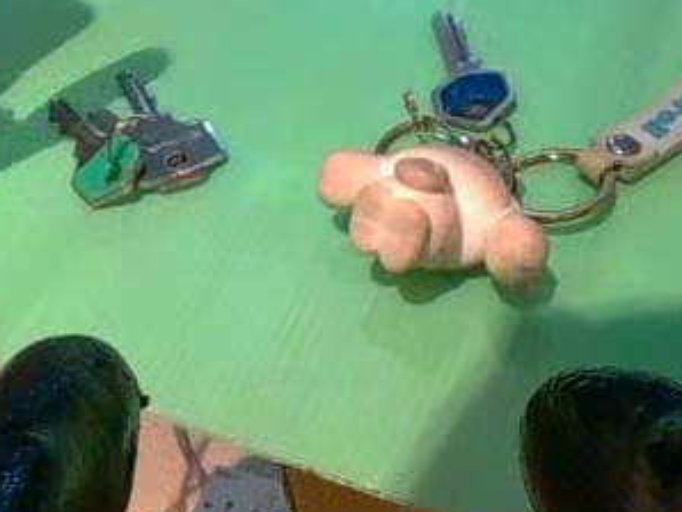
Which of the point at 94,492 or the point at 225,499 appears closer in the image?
the point at 94,492

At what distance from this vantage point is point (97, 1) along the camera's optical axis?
11.69 inches

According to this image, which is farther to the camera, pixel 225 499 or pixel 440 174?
pixel 225 499

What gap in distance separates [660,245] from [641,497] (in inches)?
5.56

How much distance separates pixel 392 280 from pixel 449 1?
0.345ft

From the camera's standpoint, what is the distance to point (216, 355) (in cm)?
20.2

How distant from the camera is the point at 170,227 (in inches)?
8.99

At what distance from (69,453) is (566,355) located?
0.140 metres

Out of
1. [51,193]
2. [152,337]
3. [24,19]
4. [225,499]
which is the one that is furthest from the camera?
[225,499]

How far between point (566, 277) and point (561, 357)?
0.021 metres

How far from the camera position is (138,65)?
272 mm

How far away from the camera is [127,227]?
0.753 feet

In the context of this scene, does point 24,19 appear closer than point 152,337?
No

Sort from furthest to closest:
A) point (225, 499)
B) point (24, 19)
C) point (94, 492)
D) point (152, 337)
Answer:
point (225, 499) > point (24, 19) > point (152, 337) > point (94, 492)

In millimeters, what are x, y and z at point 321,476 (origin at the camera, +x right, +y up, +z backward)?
(-4, -45, -183)

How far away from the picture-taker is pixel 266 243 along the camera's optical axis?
22.2 cm

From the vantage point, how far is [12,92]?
0.884 feet

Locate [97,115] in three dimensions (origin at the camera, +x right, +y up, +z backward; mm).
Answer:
(-69, 40, -258)

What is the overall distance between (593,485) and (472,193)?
11.4 cm

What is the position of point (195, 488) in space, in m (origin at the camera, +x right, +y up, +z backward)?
(-0.130, -0.207, -0.794)

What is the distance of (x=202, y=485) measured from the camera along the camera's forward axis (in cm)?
79.5

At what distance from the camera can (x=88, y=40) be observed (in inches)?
11.16
